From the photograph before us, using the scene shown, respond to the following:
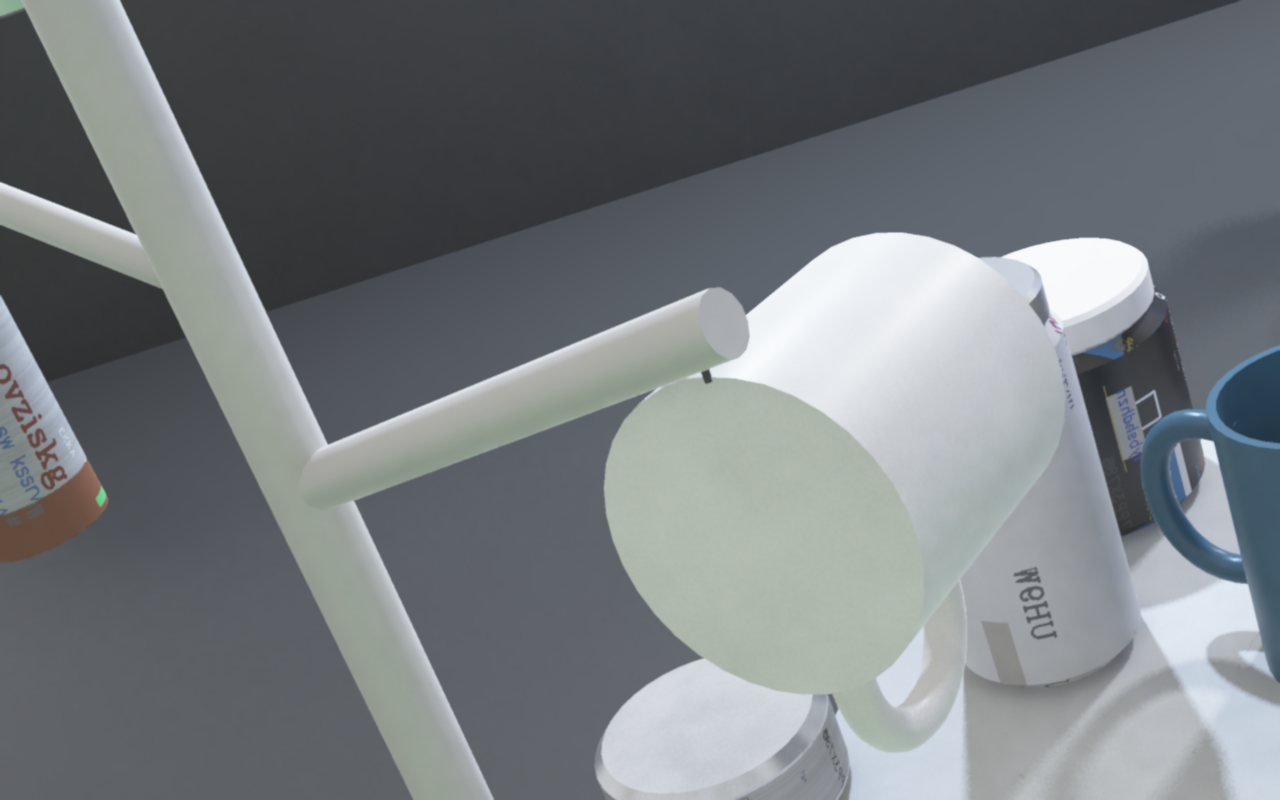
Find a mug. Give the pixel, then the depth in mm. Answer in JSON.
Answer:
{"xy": [1243, 481], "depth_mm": 552}

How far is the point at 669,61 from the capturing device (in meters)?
1.270

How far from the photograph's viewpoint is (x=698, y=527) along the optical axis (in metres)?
0.358

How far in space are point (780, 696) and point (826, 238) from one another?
526 millimetres

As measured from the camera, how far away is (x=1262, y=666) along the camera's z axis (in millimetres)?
602

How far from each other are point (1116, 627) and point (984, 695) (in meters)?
0.053

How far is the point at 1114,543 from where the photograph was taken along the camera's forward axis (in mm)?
619

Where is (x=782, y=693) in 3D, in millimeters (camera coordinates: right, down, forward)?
(49, 101, 620)

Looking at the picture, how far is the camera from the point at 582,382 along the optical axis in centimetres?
34.8

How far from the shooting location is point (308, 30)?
127.2 centimetres

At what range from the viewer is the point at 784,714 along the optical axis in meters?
0.609

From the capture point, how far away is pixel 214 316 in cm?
39.4

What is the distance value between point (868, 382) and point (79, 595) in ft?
2.495

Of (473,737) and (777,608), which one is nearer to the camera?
(777,608)

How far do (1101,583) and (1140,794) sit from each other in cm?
7.8

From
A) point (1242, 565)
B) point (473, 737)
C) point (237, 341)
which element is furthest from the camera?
point (473, 737)

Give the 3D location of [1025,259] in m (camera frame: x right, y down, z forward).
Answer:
(0.155, -0.057, 0.722)

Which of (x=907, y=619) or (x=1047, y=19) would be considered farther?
(x=1047, y=19)
